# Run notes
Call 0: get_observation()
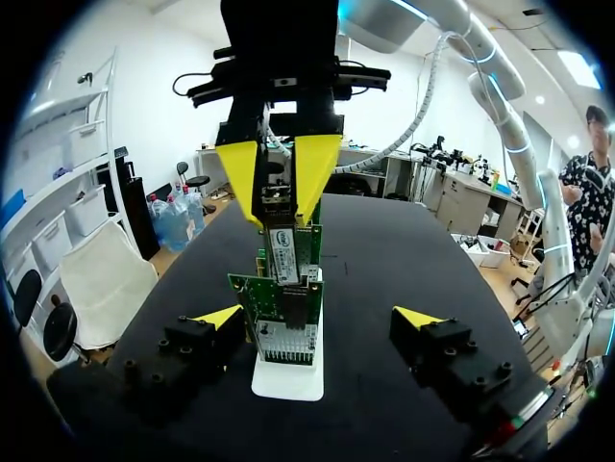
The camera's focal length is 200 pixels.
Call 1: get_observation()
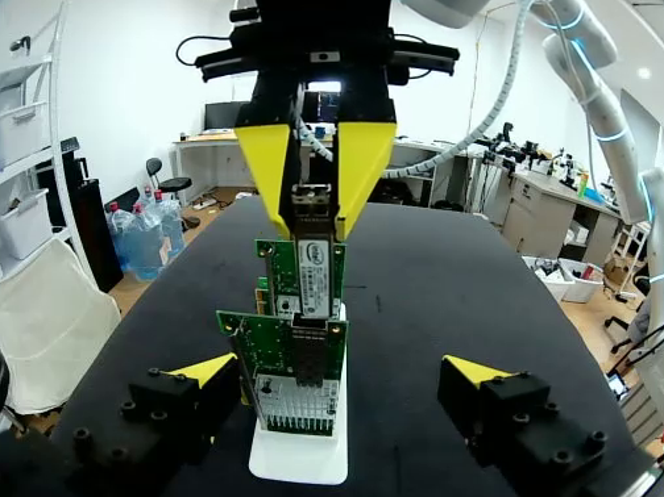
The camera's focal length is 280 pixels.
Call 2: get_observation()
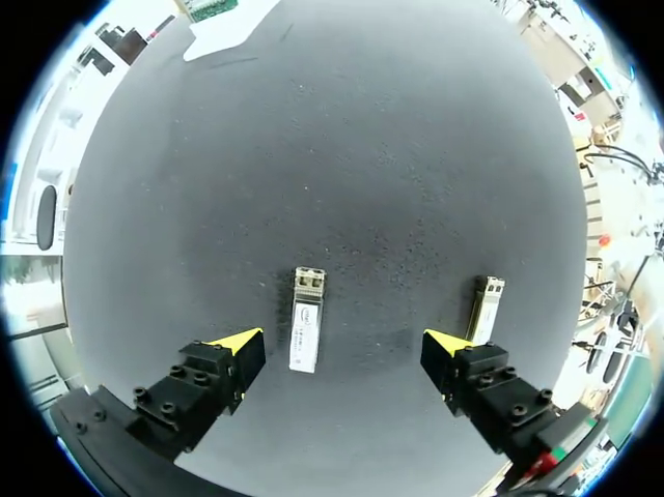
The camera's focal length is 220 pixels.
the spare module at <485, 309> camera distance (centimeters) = 10.0
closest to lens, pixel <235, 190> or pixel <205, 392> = pixel <205, 392>
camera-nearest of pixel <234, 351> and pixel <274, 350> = pixel <234, 351>
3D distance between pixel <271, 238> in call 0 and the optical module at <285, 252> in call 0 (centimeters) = 1.1
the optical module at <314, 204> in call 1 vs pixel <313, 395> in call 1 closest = optical module at <314, 204> in call 1
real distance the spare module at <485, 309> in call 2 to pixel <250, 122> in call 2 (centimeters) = 17.8
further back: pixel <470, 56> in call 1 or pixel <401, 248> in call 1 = pixel <470, 56> in call 1
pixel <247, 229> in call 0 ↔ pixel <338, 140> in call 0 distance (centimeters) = 42.8
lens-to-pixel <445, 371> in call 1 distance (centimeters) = 9.3
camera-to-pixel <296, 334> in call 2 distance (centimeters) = 10.2
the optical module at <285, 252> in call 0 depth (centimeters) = 9.9
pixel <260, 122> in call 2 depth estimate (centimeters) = 11.1
